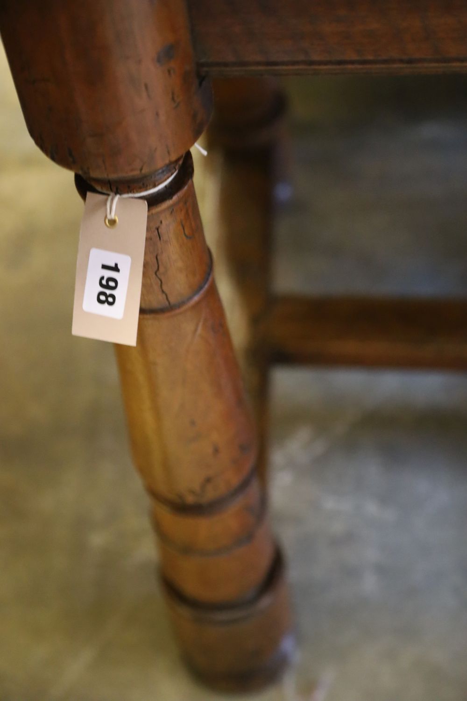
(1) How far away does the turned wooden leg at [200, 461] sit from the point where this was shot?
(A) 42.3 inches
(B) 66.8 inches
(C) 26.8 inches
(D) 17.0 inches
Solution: C
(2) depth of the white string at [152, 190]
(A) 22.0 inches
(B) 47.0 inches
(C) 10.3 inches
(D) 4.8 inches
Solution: A
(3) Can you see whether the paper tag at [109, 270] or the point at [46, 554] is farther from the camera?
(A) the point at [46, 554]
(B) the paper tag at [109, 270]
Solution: A
